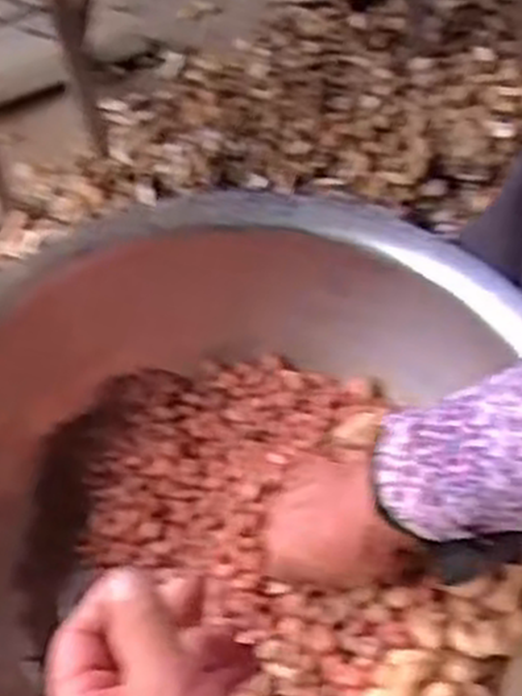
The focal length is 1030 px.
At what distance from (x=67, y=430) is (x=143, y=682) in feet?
1.509

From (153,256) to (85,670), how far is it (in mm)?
402

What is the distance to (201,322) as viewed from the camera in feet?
2.597

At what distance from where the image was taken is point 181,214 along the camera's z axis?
2.402ft

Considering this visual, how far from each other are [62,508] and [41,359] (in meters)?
0.114

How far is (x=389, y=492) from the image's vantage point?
558 millimetres

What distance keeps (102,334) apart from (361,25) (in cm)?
45.0

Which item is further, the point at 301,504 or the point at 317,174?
the point at 317,174

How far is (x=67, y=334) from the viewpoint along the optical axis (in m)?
0.769

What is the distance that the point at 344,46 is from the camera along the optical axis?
1.018 metres

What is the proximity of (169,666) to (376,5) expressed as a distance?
80.9 cm

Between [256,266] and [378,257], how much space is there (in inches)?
3.55

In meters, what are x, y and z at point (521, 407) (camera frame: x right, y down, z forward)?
(0.116, 0.027, 0.475)

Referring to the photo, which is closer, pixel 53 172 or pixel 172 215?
pixel 172 215

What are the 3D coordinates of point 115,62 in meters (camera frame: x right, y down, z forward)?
(-0.151, -0.295, 1.048)

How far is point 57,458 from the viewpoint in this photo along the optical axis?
0.799 metres

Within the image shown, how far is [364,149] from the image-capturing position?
905mm

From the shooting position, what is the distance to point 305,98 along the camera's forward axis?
0.919 m

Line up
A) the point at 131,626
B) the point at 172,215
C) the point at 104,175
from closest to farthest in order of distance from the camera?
1. the point at 131,626
2. the point at 172,215
3. the point at 104,175

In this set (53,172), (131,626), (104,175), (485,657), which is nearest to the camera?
(131,626)

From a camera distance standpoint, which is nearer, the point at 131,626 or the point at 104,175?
the point at 131,626

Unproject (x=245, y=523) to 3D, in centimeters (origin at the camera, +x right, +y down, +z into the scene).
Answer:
(-1.2, 12.4, 72.8)

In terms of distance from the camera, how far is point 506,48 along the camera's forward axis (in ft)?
3.113
